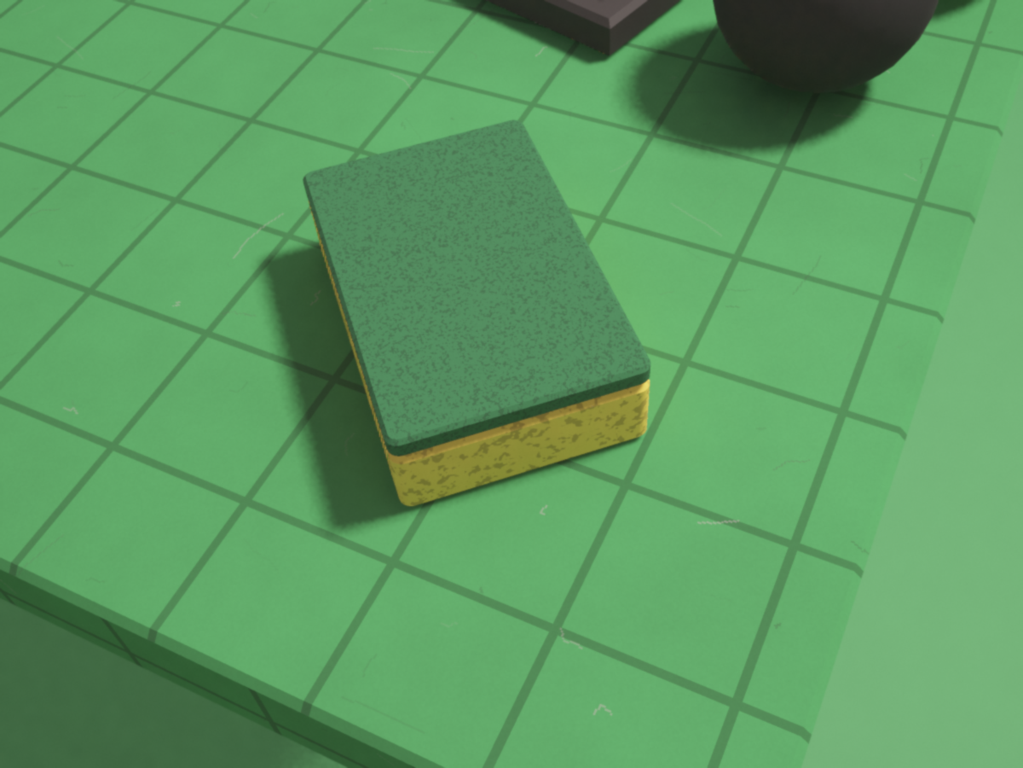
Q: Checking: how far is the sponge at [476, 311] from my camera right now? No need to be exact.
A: 26 centimetres
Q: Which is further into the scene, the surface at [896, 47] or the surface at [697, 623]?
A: the surface at [896, 47]
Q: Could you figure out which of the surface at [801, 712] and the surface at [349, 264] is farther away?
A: the surface at [349, 264]
